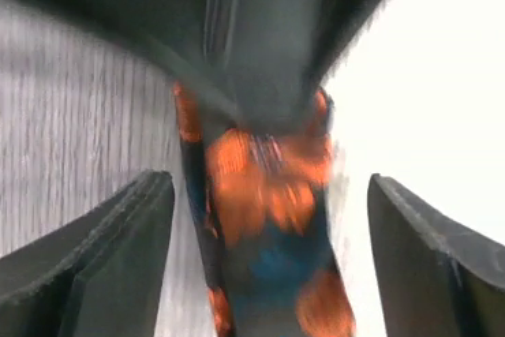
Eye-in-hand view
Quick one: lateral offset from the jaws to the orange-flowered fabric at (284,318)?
Right 0.004 metres.
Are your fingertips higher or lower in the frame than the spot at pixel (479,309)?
Higher.
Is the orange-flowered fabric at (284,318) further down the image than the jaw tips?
Yes.
